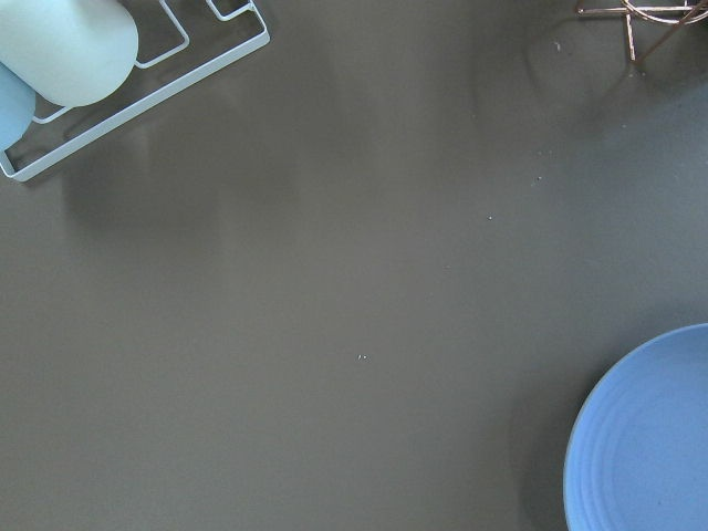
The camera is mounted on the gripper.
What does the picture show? A dark grey surface seen from above, with part of a blue round dish, a white wire rack holding rounded pale items, and a copper-coloured wire object at the edges.
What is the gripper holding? Nothing that can be seen.
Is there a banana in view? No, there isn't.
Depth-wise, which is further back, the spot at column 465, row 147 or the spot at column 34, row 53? the spot at column 465, row 147
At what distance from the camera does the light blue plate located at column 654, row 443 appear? 37.0 centimeters
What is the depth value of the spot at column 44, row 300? 39.4 centimeters
